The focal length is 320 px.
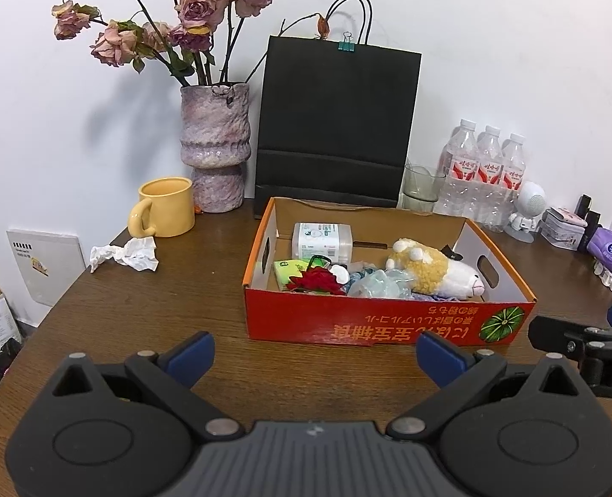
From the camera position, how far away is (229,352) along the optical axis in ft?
1.02

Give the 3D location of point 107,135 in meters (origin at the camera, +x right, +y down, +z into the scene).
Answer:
(-0.477, -0.272, 0.620)

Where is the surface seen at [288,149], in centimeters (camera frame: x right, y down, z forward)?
(-3.0, -16.6, 52.1)

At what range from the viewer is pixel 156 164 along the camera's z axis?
2.146ft

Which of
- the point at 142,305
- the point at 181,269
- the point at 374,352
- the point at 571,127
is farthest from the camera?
the point at 571,127

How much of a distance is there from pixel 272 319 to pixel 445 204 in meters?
0.47

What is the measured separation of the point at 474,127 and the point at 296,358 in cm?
54.3

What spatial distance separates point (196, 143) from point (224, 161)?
0.06m

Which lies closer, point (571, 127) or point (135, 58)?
point (135, 58)

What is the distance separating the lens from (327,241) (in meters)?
0.43

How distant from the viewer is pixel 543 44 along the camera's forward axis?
1.449 feet

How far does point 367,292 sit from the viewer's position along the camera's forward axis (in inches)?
12.30

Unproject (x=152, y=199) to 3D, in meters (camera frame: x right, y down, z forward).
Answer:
(-0.242, -0.078, 0.458)

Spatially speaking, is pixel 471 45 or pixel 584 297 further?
pixel 471 45

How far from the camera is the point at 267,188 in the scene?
551mm

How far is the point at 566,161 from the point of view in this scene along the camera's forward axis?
0.57 meters

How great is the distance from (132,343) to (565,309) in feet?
2.08

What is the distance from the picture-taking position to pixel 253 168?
63.3cm

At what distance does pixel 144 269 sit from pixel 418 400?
0.39m

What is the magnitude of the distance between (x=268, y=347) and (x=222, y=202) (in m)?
0.34

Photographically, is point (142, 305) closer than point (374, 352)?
No

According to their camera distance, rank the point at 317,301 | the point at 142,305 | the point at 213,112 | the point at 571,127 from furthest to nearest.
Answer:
the point at 571,127, the point at 213,112, the point at 142,305, the point at 317,301

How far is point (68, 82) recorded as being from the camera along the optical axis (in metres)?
0.55
